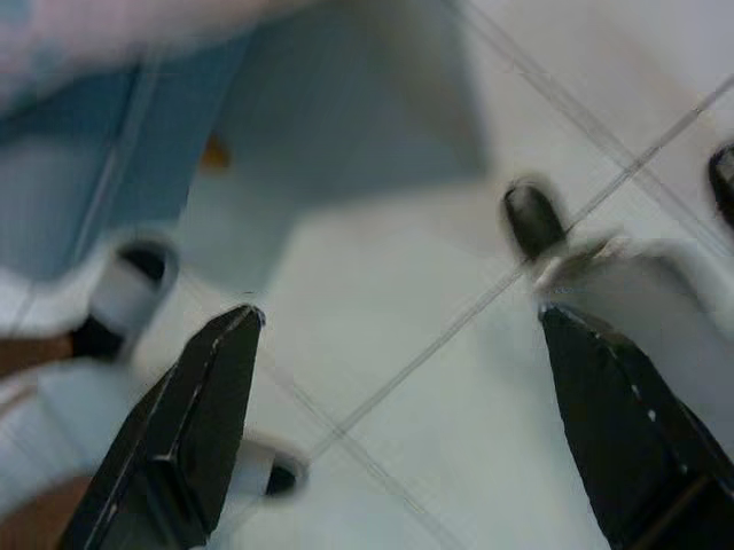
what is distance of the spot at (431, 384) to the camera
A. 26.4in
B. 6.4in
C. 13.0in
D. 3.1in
A
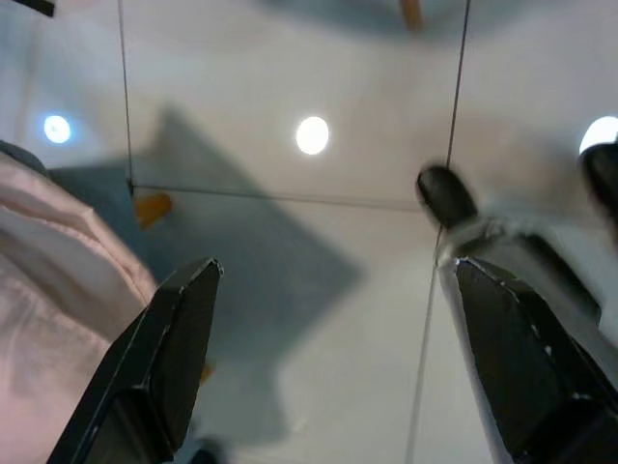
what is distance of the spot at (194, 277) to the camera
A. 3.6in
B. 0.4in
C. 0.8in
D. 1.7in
A
